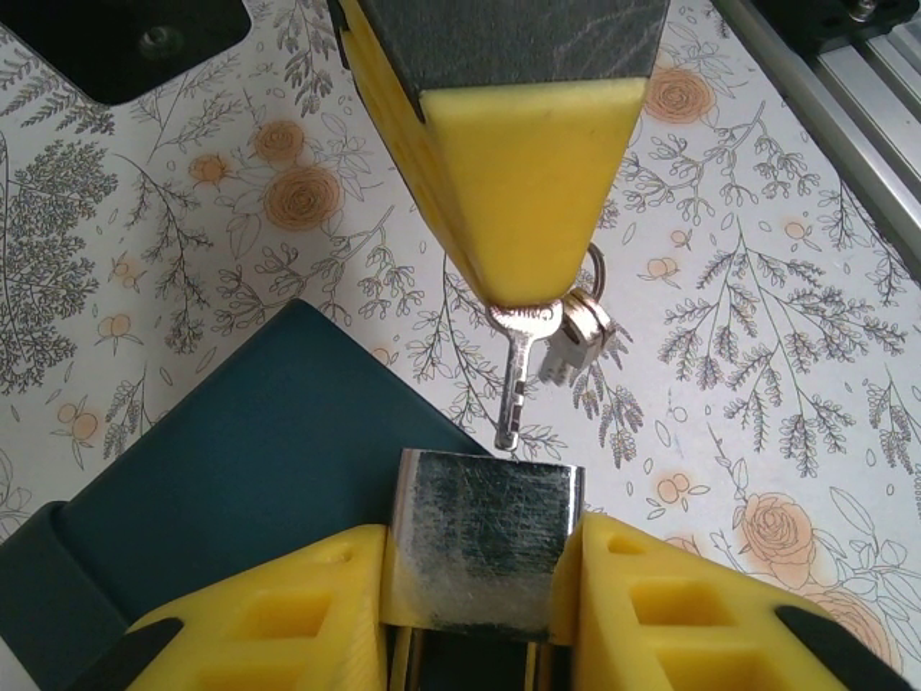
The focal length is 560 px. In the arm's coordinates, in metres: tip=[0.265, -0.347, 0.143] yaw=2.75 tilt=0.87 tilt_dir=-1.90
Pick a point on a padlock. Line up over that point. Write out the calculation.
Padlock: pixel (487, 540)
Where the gripper would land: (476, 551)
Offset right in the picture ≈ 0.003 m
Offset up in the picture ≈ 0.001 m
Picture right, in the arm's axes = (cos(yaw), sin(yaw)) = (cos(2.75), sin(2.75)) = (-0.924, 0.382)
Picture up, in the arm's axes = (-sin(yaw), cos(yaw)) = (-0.382, -0.924)
Move = offset right × picture right + offset up × picture up = 0.003 × (-0.924, 0.382) + 0.001 × (-0.382, -0.924) = (-0.003, 0.000) m
New position = tip + move = (0.265, -0.347) + (-0.003, 0.000) = (0.262, -0.347) m
Distance to move = √((-0.003)² + 0.000²) = 0.003 m
Already lined up (within 0.02 m)? 0.003 < 0.02, so yes
